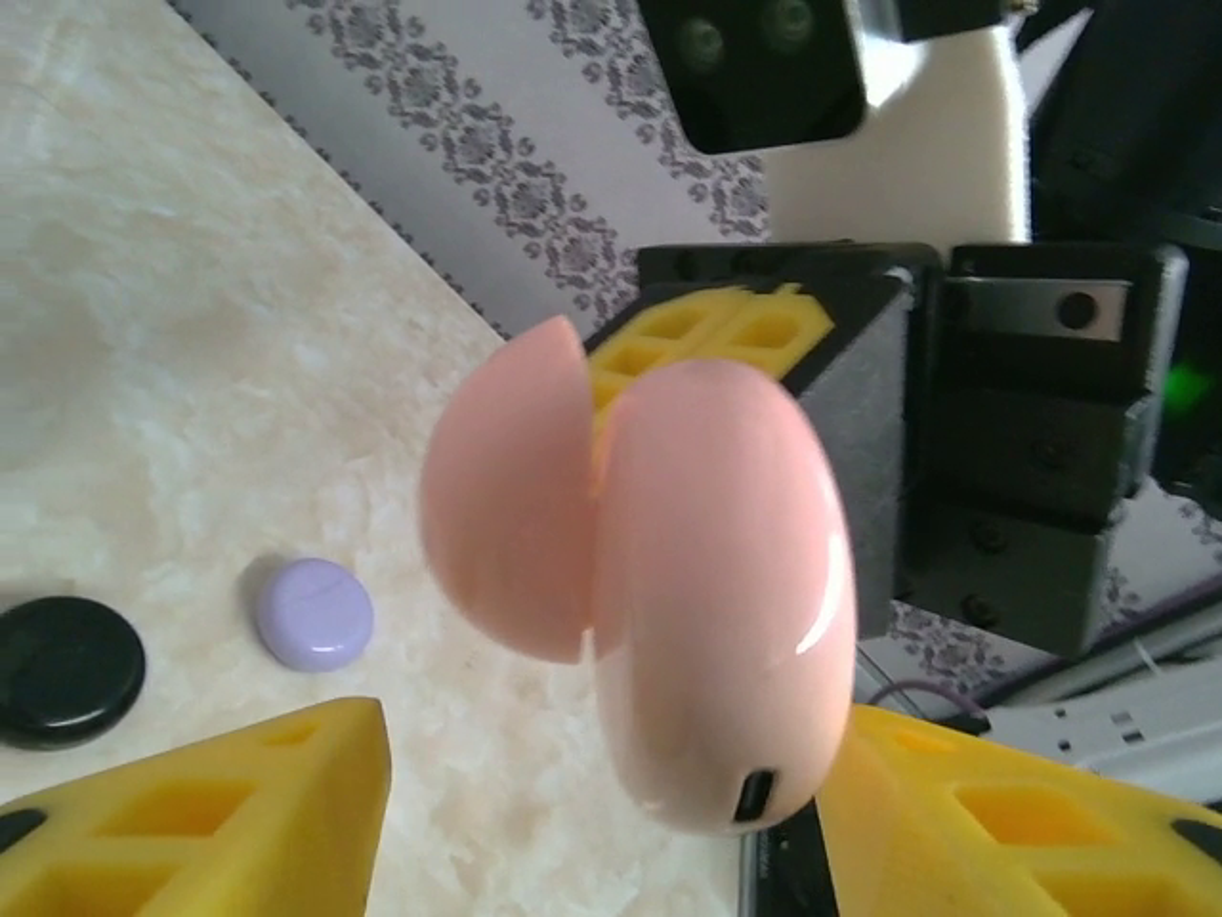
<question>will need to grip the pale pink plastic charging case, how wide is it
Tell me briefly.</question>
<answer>The width of the pale pink plastic charging case is 39 mm.</answer>
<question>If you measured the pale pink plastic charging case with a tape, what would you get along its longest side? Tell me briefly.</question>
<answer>The estimate for the length of the pale pink plastic charging case is 55 mm.</answer>
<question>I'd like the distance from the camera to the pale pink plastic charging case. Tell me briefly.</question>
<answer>Looking through the camera, the pale pink plastic charging case is about 69 mm away.</answer>
